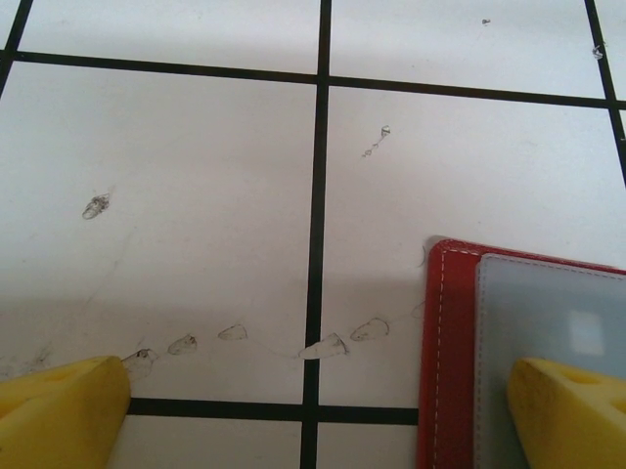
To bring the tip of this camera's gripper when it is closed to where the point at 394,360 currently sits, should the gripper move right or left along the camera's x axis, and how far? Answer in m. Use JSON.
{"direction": "right", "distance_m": 0.021}

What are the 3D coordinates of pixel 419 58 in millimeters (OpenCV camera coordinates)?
(37, -61, 132)

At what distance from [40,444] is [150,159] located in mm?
76

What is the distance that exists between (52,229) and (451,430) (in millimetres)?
117

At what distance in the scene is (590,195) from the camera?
120mm

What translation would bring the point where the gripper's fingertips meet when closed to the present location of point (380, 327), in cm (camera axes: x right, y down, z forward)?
(1.7, -1.0, 1.0)

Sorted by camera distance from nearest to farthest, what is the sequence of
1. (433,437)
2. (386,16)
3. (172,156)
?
1. (433,437)
2. (172,156)
3. (386,16)

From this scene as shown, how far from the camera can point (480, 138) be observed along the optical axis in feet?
0.407

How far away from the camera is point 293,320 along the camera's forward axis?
103 mm

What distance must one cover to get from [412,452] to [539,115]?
11.2 centimetres

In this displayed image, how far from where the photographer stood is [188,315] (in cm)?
10.2

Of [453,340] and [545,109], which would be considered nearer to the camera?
[453,340]

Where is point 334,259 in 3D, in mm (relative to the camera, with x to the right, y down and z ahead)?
(6, 6, 109)

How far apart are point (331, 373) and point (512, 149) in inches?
3.55

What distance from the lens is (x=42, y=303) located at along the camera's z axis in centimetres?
10.0

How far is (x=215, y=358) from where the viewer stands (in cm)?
9.9

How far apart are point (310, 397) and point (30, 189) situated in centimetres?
9.7

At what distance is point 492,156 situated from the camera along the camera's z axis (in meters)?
0.122

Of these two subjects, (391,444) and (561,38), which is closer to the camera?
(391,444)

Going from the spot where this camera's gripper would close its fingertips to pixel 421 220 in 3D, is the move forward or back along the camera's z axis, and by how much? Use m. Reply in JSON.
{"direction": "forward", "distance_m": 0.020}

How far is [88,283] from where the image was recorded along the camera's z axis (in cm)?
10.2

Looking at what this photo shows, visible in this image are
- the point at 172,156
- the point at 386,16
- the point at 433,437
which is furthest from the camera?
the point at 386,16

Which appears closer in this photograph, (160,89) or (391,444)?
(391,444)

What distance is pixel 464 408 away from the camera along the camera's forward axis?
0.312 feet

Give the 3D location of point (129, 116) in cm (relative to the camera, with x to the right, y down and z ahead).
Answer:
(-5.6, -3.7, 11.8)

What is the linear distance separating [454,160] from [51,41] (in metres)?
0.135

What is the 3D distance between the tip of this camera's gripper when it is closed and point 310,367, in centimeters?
0.6
